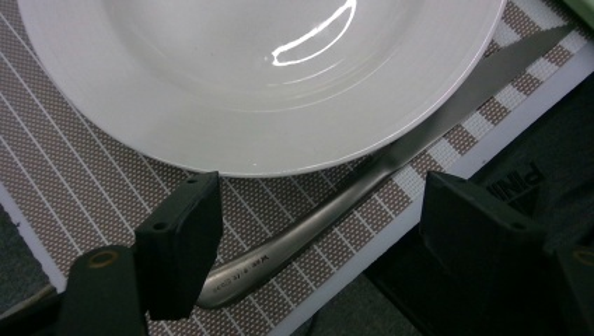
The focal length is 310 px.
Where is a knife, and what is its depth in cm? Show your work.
Location: (244, 273)
Opposite edges: (201, 305), (559, 26)
Size in the image = √((559 - 201)² + (305 - 26)²) = 454 px
Physical size ≈ 22.7 cm
Depth = focal length · physical size / size in the image = 310 · 22.7 / 454 = 15.5 cm
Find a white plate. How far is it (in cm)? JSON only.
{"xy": [265, 87], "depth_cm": 14.3}
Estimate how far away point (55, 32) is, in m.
0.13
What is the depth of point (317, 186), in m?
0.15
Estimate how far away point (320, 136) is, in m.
0.12
